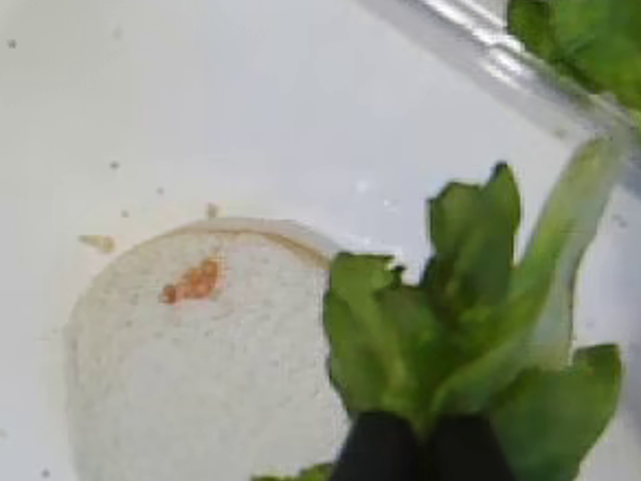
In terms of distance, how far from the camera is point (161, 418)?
0.913 ft

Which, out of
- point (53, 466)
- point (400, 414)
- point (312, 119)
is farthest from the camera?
point (53, 466)

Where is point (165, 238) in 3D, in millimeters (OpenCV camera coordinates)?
(-39, -1, 277)

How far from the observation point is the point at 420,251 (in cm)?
26.8

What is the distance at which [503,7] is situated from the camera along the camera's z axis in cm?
25.1

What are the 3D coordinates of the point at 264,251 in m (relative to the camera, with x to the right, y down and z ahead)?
(-0.014, 0.003, 0.269)

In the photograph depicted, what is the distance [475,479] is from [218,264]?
0.177 meters

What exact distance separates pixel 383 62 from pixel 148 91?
64mm

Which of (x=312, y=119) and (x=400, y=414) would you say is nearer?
(x=400, y=414)

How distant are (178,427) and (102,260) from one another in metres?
0.050

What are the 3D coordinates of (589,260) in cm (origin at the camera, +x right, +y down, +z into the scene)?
(6.6, 0.5, 25.7)

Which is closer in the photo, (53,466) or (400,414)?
(400,414)

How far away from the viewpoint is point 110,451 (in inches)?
11.16

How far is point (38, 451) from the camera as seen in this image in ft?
0.997

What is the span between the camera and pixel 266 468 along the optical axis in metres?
0.273

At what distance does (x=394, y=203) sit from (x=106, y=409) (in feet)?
0.297

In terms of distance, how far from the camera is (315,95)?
27.3cm

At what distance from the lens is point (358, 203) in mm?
272

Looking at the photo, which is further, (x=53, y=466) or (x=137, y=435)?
(x=53, y=466)

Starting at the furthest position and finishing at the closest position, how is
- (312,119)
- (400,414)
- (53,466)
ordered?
1. (53,466)
2. (312,119)
3. (400,414)

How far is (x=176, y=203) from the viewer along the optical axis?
28.6cm

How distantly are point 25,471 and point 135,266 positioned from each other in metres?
0.071
